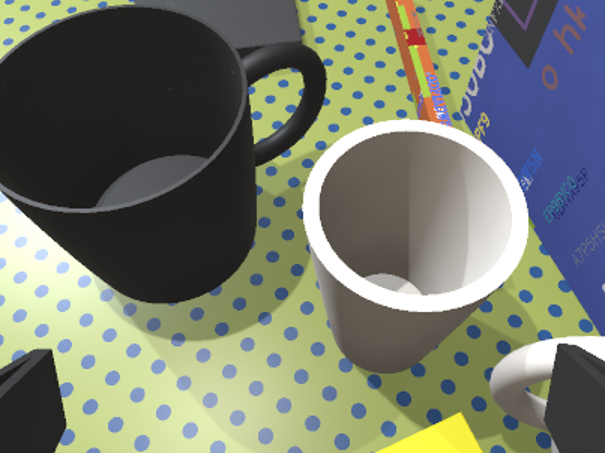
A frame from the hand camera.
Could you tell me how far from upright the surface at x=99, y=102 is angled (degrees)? 4
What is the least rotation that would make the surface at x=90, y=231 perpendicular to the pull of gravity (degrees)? 88
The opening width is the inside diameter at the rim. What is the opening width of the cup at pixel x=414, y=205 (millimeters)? 52
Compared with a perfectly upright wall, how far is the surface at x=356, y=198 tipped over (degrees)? 5
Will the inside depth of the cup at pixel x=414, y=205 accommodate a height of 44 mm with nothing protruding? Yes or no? yes
